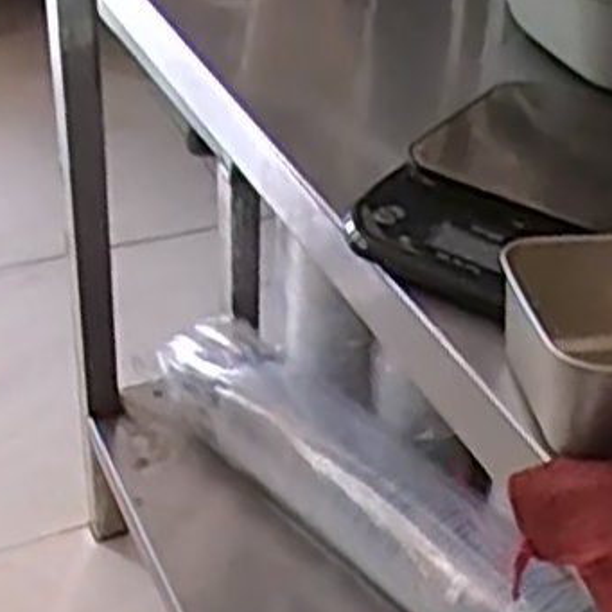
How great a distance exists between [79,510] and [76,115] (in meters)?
0.514

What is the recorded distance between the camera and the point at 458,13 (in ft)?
4.713

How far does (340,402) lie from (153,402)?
0.716 ft

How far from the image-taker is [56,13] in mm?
1135

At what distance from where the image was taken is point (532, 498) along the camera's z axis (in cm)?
49.1

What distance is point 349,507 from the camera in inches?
46.29

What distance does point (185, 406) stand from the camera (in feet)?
4.430

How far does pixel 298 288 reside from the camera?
4.350 feet

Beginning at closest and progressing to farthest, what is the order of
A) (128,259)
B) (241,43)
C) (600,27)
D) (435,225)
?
(435,225) < (600,27) < (241,43) < (128,259)

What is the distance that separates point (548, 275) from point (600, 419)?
9.1 centimetres

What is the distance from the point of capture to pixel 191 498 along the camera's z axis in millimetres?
1276

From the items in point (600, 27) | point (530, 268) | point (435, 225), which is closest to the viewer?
point (530, 268)

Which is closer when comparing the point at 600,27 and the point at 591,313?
the point at 591,313

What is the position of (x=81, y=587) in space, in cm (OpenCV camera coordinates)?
(-25.0, 31.5, 140.5)

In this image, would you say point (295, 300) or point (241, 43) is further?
point (295, 300)

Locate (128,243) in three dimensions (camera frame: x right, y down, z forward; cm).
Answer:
(-27.0, -9.6, 189.7)

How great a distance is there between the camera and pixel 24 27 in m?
2.552

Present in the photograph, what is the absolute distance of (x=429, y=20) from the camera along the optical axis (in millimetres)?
1514

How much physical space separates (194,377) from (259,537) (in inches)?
7.37

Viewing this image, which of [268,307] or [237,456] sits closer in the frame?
[237,456]

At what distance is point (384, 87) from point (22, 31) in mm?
1139

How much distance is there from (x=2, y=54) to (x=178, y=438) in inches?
55.12

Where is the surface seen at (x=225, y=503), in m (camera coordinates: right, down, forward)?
(-0.082, 0.202, 1.273)
